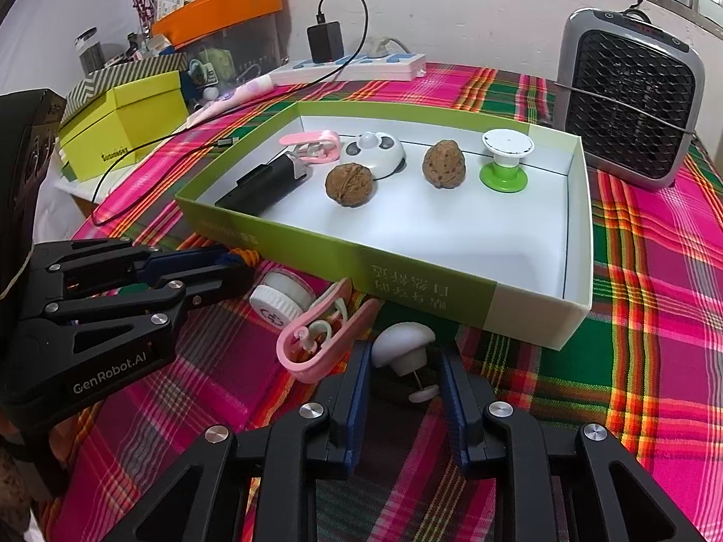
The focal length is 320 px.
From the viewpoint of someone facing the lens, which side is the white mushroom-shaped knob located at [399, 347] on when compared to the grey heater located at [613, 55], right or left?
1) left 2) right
2
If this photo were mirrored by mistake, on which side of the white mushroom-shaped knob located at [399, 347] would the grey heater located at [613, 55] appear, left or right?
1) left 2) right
1
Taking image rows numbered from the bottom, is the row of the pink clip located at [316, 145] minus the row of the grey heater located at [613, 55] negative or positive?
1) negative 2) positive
1
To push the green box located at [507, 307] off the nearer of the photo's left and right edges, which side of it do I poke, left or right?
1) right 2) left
2
